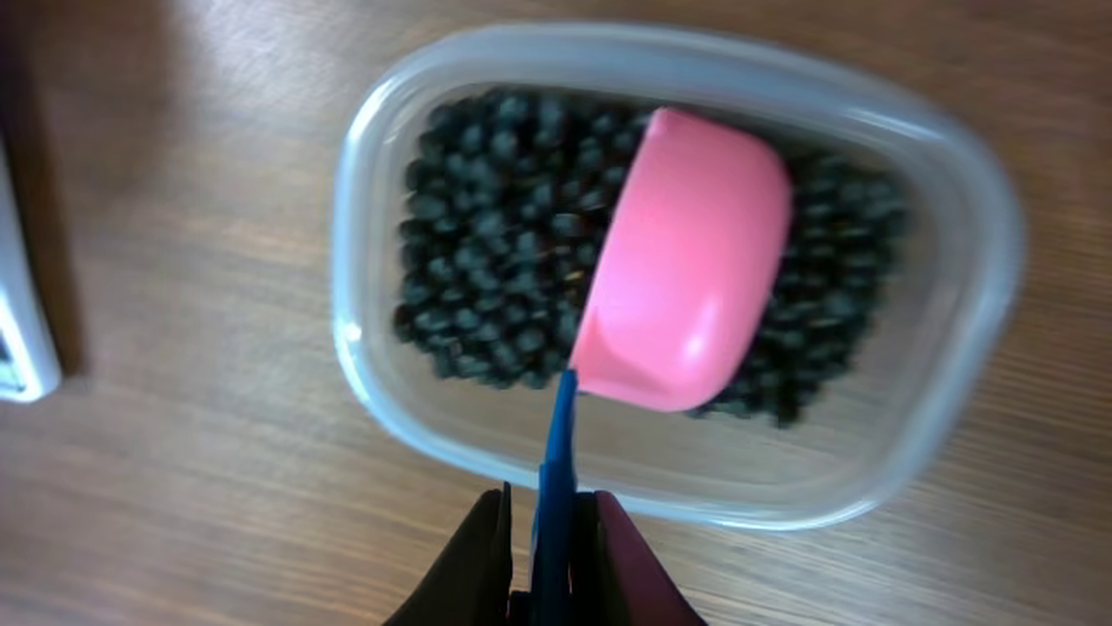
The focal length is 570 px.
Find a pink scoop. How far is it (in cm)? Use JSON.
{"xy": [697, 235], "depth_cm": 14.1}
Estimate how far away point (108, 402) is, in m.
0.273
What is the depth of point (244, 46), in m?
0.201
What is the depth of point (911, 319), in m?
0.202
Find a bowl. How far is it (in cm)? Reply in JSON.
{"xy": [720, 470], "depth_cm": 23.7}
